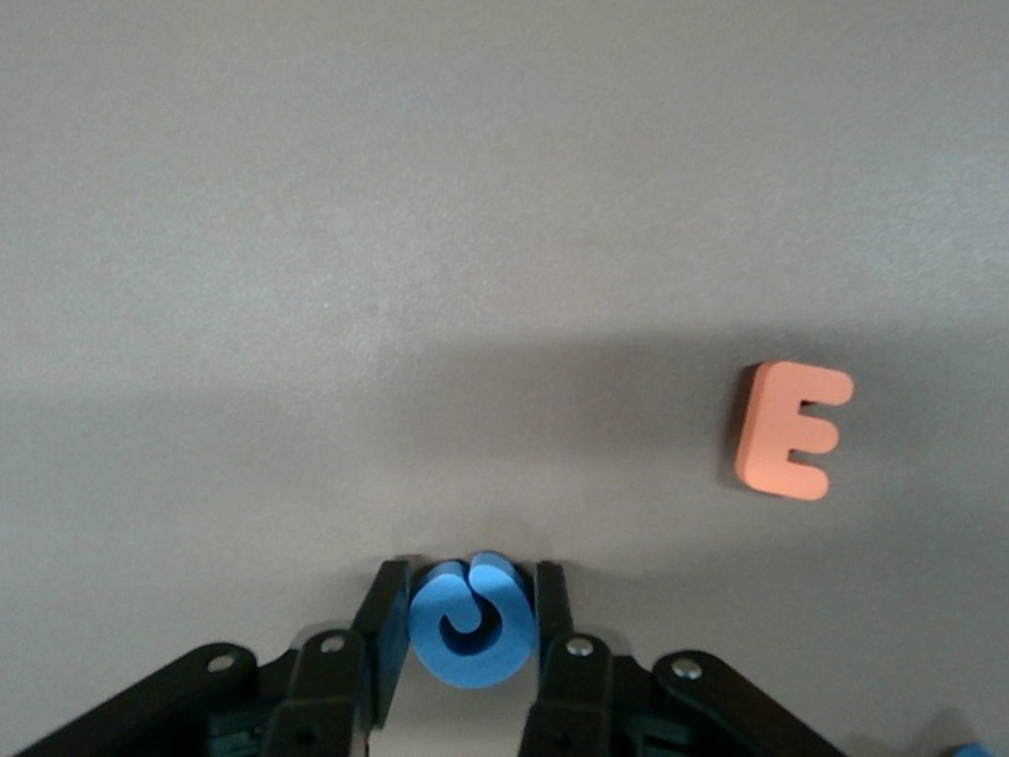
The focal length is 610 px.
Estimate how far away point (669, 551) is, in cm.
15.6
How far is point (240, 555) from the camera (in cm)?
16.3
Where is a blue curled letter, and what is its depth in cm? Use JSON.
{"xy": [470, 622], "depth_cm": 14.9}
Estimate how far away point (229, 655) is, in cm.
11.6
